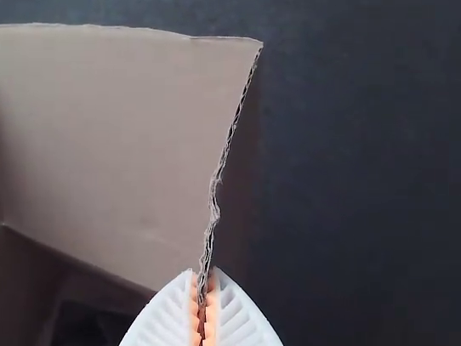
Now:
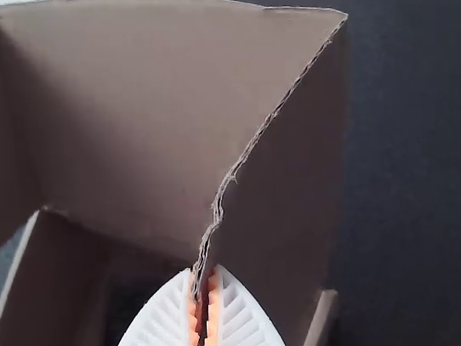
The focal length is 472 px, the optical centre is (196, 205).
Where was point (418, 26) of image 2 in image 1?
[348, 34]
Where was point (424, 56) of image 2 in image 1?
[353, 65]
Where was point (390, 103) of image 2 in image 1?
[313, 118]
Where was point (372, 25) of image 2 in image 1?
[298, 36]
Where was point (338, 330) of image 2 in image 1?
out of view
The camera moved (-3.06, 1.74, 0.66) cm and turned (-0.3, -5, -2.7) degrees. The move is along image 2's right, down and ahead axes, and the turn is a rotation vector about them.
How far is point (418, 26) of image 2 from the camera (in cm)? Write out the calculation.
Match in image 1: (348, 34)
Lens distortion: too large to triangulate
Estimated depth ≈ 37.5 cm
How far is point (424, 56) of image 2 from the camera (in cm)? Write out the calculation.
Match in image 1: (353, 65)
Lens distortion: too large to triangulate
Estimated depth ≈ 35.7 cm
